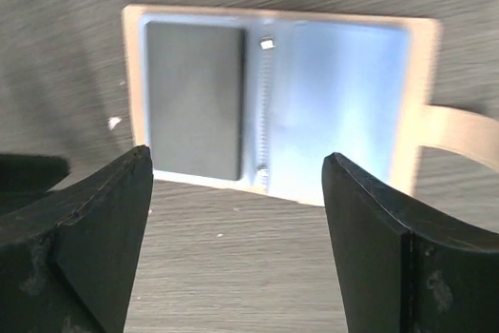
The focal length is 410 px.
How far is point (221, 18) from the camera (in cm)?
21.5
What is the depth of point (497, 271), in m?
0.049
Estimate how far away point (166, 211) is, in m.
0.266
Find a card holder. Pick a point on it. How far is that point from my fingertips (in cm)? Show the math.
Where the fingertips would meet: at (236, 161), depth: about 14.9 cm
Card holder: at (268, 88), depth: about 22.0 cm
Ahead = object depth - fingertip depth = 22.0 - 14.9 = 7.1 cm
Right of the fingertips: about 1.6 cm
Down from the fingertips: about -3.1 cm
Straight-line distance = sqrt(ahead^2 + right^2 + down^2) = sqrt(7.1^2 + 1.6^2 + (-3.1)^2) = 7.9 cm
